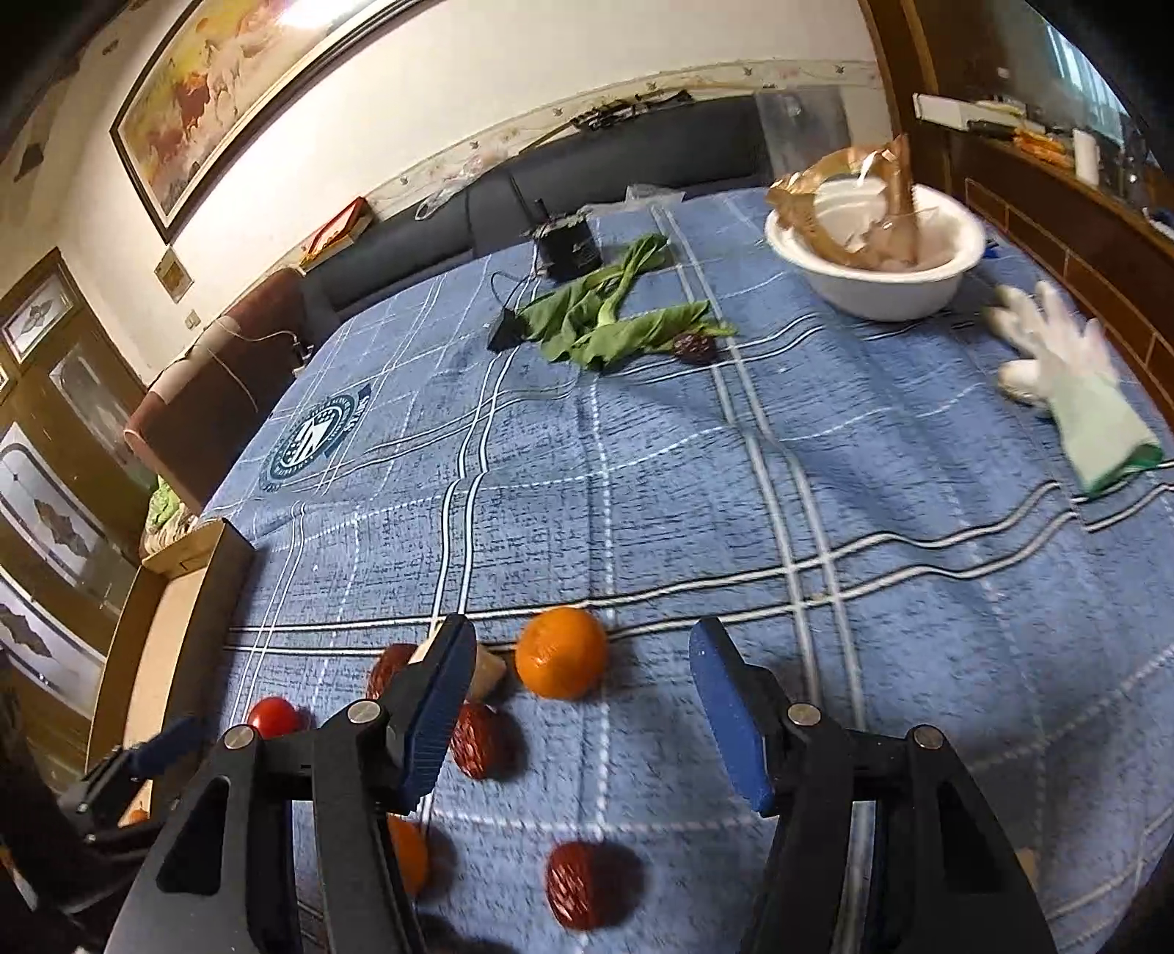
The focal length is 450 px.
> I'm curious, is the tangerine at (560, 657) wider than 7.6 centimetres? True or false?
false
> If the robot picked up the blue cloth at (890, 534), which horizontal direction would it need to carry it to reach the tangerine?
left
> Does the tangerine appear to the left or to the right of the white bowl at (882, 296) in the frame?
left
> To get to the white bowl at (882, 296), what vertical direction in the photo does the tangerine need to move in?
up
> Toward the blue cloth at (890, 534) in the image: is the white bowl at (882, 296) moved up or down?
down
